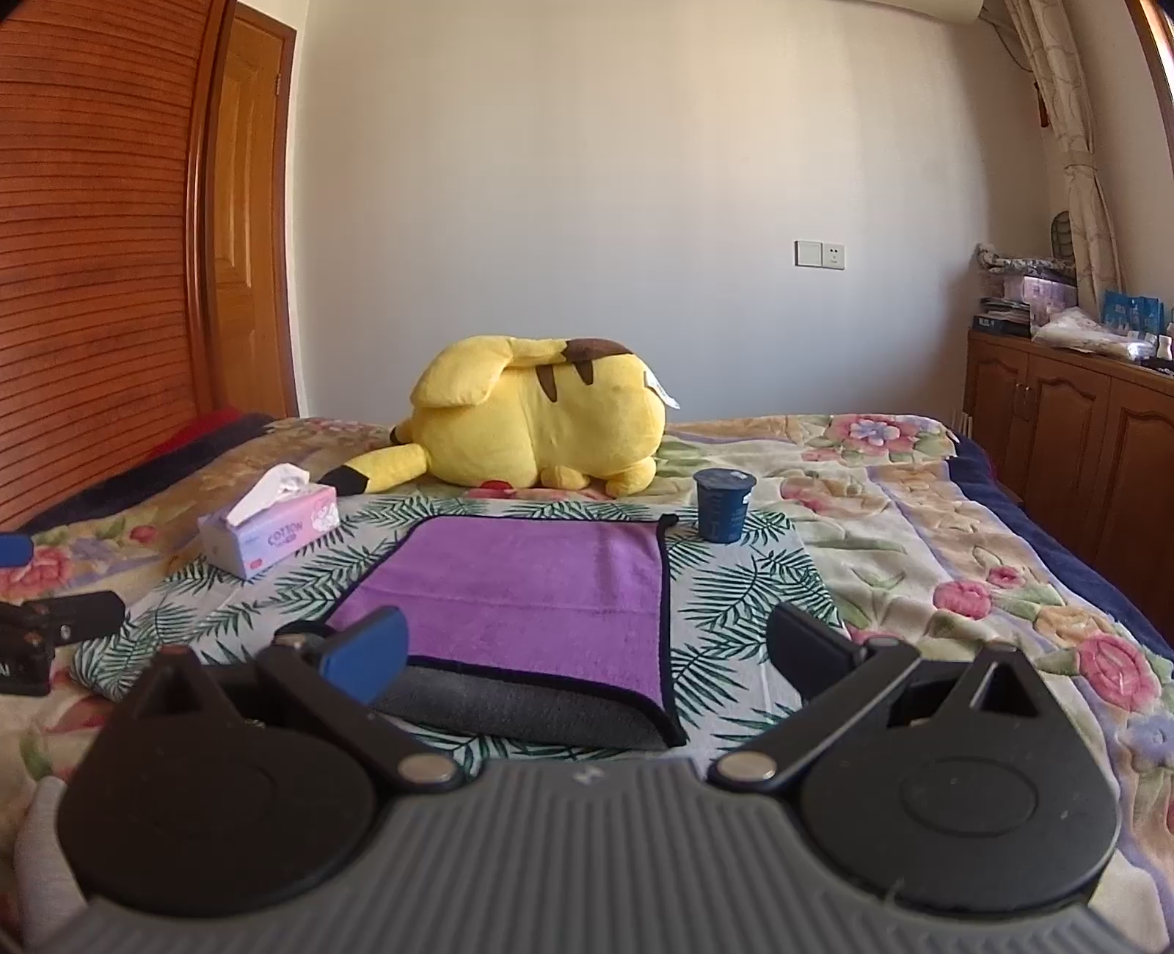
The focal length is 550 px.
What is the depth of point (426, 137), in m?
1.494
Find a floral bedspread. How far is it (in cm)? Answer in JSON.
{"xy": [915, 561], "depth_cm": 51.3}
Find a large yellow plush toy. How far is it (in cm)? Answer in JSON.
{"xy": [556, 412], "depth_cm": 73.4}
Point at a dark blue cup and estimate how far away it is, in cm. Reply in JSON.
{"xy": [723, 492], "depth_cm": 52.4}
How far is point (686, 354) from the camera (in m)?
1.634
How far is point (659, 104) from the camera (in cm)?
137.7
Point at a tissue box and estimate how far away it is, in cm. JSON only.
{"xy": [271, 534], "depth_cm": 48.0}
